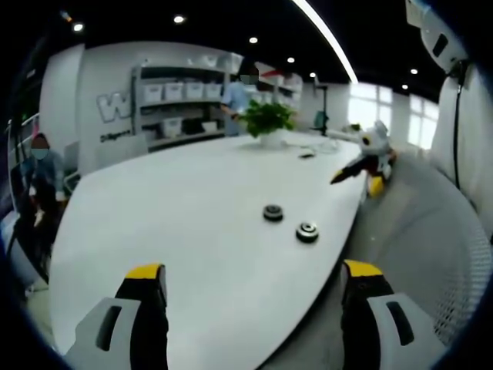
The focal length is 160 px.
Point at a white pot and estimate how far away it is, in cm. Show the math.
Pixel: (273, 140)
Endpoints: (260, 139), (283, 139)
Size in the image = 283 - 260 = 23 px
Physical size ≈ 14.1 cm
Distance = focal length * physical size / size in the image = 160 * 14.1 / 23 = 98.1 cm
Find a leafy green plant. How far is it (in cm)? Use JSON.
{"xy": [264, 119], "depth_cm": 89.9}
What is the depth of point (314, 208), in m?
0.37
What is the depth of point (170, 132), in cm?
212.5
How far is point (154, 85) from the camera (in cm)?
156.9
